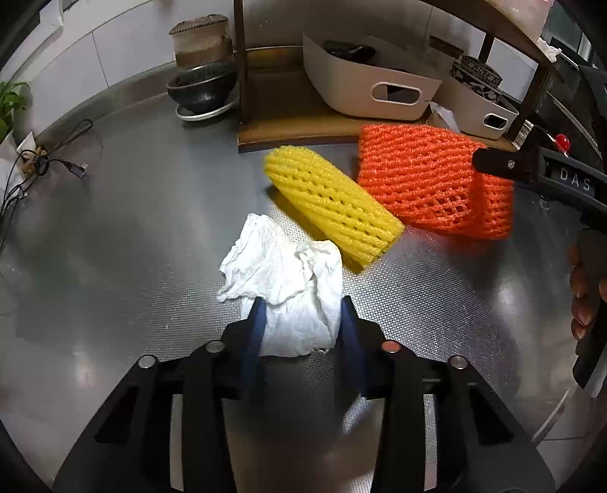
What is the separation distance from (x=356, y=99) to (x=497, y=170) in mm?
151

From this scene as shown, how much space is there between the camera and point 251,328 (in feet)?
0.30

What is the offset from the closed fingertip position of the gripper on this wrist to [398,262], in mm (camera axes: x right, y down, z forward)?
(63, -23, 16)

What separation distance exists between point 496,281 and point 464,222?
0.06 meters

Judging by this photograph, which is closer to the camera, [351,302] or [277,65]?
[351,302]

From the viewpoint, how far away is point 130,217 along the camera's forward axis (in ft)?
0.51

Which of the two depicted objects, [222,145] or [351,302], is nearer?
[351,302]

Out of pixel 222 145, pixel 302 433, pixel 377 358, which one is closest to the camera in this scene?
pixel 377 358

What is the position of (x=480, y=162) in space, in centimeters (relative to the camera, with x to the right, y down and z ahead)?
(12.6, -5.9, 12.3)

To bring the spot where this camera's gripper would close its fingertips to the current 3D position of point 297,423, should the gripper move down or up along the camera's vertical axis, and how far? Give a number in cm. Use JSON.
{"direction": "down", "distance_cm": 6.0}

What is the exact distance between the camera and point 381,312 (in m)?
0.13

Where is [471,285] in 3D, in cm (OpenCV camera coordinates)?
(12.5, 3.0, 13.9)

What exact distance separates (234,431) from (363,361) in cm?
8.6

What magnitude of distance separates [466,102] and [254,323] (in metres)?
0.33

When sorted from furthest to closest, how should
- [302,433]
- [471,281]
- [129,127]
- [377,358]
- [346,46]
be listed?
[346,46] → [129,127] → [471,281] → [302,433] → [377,358]

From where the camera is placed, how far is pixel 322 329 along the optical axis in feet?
0.38

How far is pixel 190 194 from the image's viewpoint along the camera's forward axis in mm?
167

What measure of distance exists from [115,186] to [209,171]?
0.11m

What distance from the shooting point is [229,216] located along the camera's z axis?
0.517ft

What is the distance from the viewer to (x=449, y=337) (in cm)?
12.1

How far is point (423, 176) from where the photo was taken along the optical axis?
145 millimetres

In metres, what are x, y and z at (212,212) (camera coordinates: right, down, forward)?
(-0.066, -0.023, 0.159)

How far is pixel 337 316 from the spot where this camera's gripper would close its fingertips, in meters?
0.02

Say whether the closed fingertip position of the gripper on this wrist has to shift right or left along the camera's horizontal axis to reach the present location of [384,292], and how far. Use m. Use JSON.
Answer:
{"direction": "right", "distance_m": 0.050}

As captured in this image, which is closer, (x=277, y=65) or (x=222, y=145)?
(x=222, y=145)

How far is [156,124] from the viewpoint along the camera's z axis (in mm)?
224

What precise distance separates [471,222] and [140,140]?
1.137 feet
